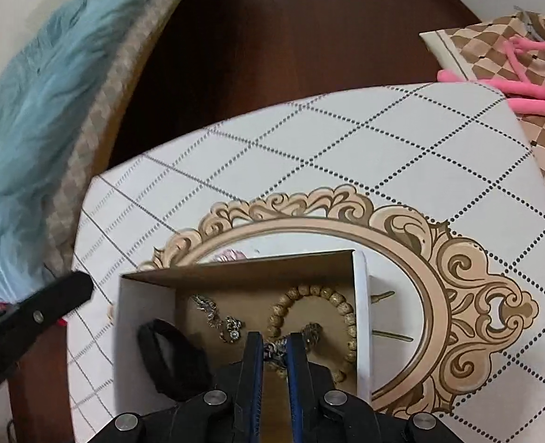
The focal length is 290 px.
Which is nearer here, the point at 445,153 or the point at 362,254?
the point at 362,254

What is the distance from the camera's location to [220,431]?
0.061m

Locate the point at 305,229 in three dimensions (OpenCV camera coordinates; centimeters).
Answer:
(2.6, 0.6, 22.8)

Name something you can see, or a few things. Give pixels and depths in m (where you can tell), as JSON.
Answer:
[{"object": "blue duvet", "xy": [56, 90], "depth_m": 0.438}, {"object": "silver chain", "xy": [220, 322]}, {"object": "white cardboard box", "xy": [126, 324], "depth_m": 0.190}, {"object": "black band", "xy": [168, 357]}, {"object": "patterned table", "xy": [370, 146], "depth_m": 0.232}, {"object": "wooden bead bracelet", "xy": [325, 293]}]

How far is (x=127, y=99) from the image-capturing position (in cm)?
64.5

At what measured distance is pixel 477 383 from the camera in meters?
0.139

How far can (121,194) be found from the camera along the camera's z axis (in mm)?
342

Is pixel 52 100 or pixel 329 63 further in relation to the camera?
pixel 329 63

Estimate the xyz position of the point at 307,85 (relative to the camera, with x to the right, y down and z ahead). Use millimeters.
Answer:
(113, -457, 883)

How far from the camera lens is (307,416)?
2.62 inches

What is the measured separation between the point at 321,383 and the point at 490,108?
0.909ft

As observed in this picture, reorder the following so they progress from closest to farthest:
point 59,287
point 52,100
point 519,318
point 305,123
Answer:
point 59,287
point 519,318
point 305,123
point 52,100

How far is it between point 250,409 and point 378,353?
138 millimetres

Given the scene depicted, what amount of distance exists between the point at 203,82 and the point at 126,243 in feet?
3.340

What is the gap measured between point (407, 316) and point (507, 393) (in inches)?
4.07

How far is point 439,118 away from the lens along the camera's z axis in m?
0.216

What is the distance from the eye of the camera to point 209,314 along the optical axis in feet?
0.760

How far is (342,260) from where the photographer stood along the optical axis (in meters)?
0.151
